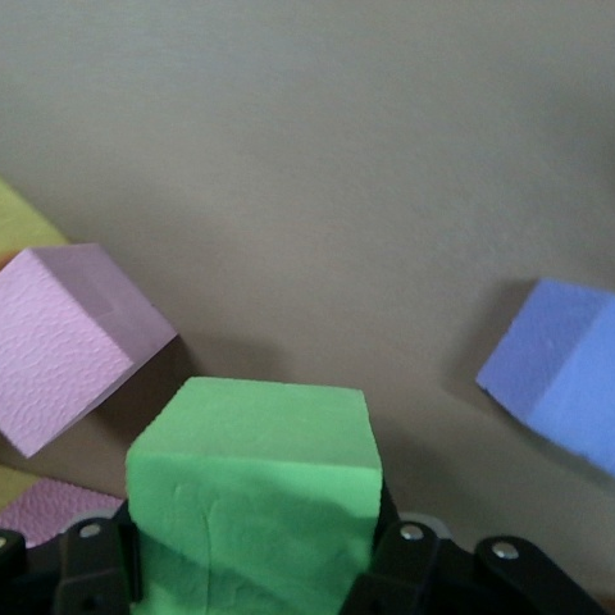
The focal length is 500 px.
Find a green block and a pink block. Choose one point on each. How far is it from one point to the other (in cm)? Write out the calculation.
Green block: at (255, 477), depth ≈ 11.3 cm
Pink block: at (60, 327), depth ≈ 19.0 cm
Difference in the image plane ≈ 8.7 cm
Depth difference = 19.0 - 11.3 = 7.7 cm
Straight-line distance = √(difference in the image plane² + depth difference²) = √(8.7² + 7.7²) = 11.6 cm
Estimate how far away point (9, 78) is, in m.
0.23
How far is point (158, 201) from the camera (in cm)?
23.8
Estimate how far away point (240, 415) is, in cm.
13.7
